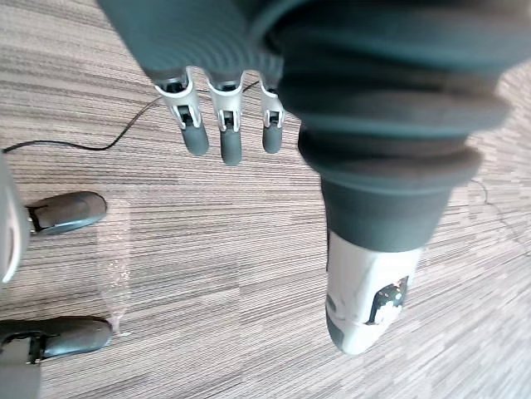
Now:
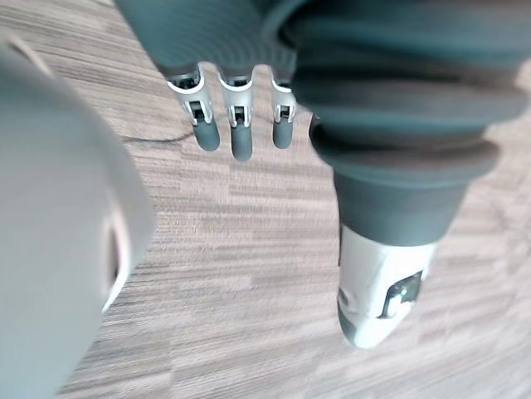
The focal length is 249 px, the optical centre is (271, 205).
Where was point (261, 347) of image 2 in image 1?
[311, 266]
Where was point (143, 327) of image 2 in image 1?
[231, 246]
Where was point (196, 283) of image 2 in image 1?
[265, 213]
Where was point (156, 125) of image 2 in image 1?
hidden
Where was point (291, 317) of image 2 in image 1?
hidden
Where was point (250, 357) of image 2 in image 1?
[303, 274]
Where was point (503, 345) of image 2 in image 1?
[479, 276]
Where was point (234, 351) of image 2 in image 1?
[293, 268]
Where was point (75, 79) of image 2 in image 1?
hidden
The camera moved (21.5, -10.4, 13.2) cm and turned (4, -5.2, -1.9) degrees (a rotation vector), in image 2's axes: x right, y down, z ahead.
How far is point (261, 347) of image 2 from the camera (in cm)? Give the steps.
Same point in image 1: (311, 266)
Lens distortion: small
Corrected for the turn = (311, 266) rotated by (-4, 5.2, 1.9) degrees = (333, 288)
Disparity in x = 333 − 261 = 72 px
Pixels from centre = 333 − 271 = 62 px
Depth = (focal length × move right − pixels from centre × move ahead) ÷ disparity = (249 × 21.5 − 62 × 13.2) ÷ 72 = (5353.5 − 818.4) ÷ 72 = 4535.1 ÷ 72 = 63.0 cm
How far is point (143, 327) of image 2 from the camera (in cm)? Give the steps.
Same point in image 1: (231, 246)
Lens distortion: small
Corrected for the turn = (231, 246) rotated by (-4, 5.2, 1.9) degrees = (252, 263)
Disparity in x = 252 − 143 = 109 px
Pixels from centre = 252 − 271 = -19 px
Depth = (focal length × move right − pixels from centre × move ahead) ÷ disparity = (249 × 21.5 − (-19) × 13.2) ÷ 109 = (5353.5 − (-250.8)) ÷ 109 = 5604.3 ÷ 109 = 51.4 cm
